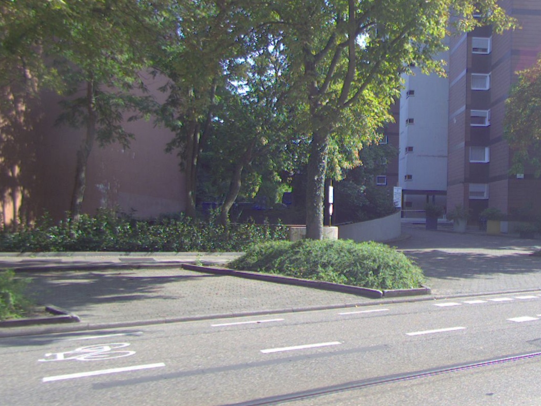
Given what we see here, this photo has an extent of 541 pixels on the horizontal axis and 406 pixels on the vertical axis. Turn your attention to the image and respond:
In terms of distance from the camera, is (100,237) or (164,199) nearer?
(100,237)

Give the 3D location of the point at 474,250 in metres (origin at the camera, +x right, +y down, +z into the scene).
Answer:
(7.60, 1.71, 17.97)

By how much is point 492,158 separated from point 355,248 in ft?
93.2

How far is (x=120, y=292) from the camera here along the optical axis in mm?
9351

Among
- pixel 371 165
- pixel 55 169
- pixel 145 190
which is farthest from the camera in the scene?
pixel 145 190

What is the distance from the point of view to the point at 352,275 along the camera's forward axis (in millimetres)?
10410

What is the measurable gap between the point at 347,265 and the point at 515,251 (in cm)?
1046

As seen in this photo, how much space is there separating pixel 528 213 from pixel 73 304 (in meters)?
30.9

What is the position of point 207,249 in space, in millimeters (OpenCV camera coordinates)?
(-1941, 1414, 16699)

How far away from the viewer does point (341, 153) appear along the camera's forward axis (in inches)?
773

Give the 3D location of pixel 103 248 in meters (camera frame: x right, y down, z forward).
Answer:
(-4.73, 1.26, 15.67)

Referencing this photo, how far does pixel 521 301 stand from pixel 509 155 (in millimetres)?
22508

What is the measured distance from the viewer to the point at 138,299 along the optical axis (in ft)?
29.2

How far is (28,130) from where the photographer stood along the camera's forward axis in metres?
20.7

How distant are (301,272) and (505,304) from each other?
4526 millimetres

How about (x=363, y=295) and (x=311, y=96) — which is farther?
(x=311, y=96)

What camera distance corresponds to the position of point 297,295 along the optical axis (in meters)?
9.02

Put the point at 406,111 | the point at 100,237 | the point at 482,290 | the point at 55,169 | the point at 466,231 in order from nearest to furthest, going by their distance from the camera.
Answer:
the point at 482,290 < the point at 100,237 < the point at 55,169 < the point at 466,231 < the point at 406,111

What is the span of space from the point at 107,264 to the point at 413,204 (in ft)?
135

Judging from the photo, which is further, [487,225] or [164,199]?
[164,199]

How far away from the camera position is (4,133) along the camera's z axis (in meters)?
19.3

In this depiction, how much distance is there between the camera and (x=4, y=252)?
48.0ft

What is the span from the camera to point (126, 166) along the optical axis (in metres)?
30.4
